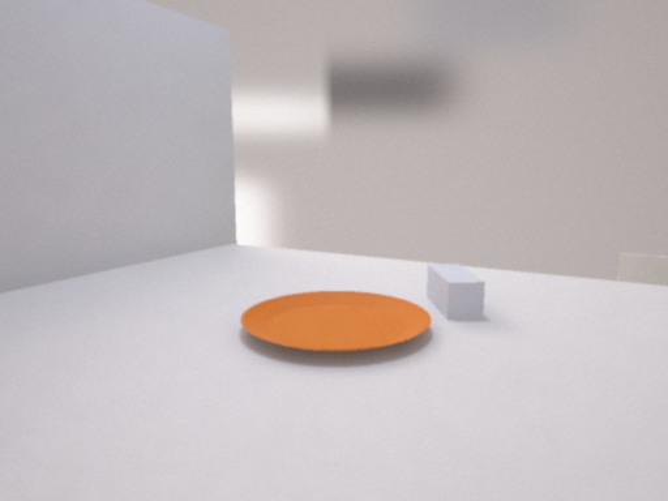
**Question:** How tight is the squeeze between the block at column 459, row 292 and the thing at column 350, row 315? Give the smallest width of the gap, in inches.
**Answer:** 1.0

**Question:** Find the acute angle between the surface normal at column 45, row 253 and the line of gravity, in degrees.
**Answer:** 90

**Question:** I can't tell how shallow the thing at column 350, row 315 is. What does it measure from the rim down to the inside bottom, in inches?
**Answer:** 0.4

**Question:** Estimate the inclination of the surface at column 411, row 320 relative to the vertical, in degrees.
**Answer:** 66

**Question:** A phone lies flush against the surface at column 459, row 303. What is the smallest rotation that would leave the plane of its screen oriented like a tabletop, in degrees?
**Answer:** 90

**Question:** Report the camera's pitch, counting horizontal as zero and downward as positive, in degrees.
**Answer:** 10

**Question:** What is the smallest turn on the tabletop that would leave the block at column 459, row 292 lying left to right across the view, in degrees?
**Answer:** 87

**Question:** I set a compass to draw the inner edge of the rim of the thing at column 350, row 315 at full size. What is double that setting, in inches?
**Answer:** 6.9

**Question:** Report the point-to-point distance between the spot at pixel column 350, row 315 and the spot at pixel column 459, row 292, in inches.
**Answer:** 4.5

